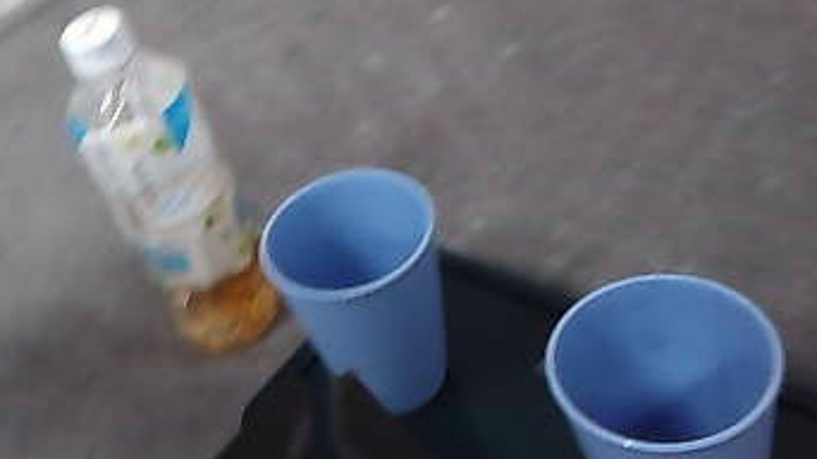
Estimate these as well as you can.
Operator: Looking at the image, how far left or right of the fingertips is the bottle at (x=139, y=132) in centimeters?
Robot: left 8.1 cm
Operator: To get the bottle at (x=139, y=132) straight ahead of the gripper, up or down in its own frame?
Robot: down
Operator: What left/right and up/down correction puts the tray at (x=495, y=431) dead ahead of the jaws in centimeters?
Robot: right 8.6 cm, then down 23.7 cm
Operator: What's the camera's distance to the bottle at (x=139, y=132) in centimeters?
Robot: 49.6 cm
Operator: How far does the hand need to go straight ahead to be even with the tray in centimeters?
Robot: 32.6 cm
